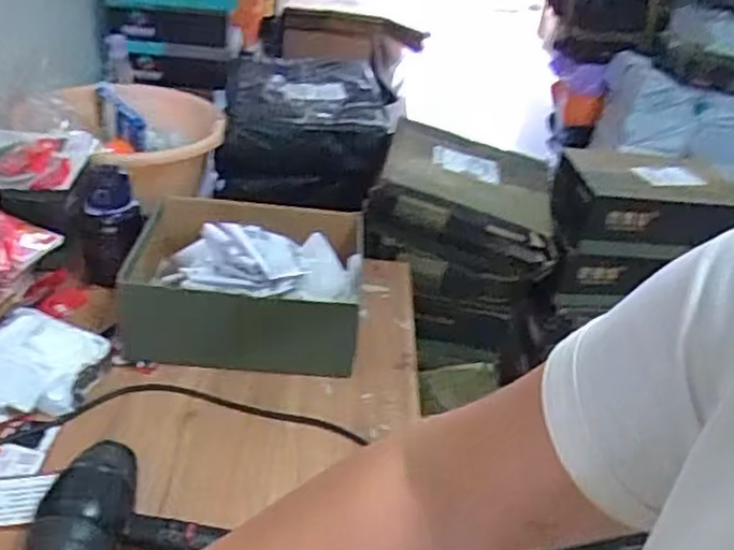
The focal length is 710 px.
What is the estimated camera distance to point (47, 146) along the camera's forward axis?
3.829 ft

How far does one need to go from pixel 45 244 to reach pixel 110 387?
0.846 ft

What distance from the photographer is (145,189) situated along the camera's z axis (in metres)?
1.41

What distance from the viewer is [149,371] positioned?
3.175ft

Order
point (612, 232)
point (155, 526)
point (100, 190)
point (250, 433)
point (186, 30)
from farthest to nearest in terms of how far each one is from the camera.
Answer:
point (186, 30)
point (612, 232)
point (100, 190)
point (250, 433)
point (155, 526)

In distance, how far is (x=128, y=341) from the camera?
942 mm

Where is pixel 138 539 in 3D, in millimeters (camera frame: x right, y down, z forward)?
(-224, 260, 703)

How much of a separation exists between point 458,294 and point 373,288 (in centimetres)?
26.1

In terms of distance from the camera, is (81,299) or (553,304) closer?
(81,299)

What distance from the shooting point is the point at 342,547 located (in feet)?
1.35

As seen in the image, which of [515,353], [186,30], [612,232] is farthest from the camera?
[186,30]

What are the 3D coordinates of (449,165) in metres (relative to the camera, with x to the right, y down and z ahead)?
(0.159, -0.209, 1.364)

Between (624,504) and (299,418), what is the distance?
0.65m

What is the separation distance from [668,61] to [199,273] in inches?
84.16

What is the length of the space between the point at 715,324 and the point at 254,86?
1453 mm

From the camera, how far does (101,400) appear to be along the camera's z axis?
91.6 centimetres

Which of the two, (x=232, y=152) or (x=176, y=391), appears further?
(x=232, y=152)

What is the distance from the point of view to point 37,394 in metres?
0.88

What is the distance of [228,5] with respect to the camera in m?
2.16

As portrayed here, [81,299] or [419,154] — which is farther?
[419,154]

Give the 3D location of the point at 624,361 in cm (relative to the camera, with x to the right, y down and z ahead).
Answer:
(11.2, 3.7, 30.7)

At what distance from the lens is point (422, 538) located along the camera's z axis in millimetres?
402

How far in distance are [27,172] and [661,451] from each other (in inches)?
40.42
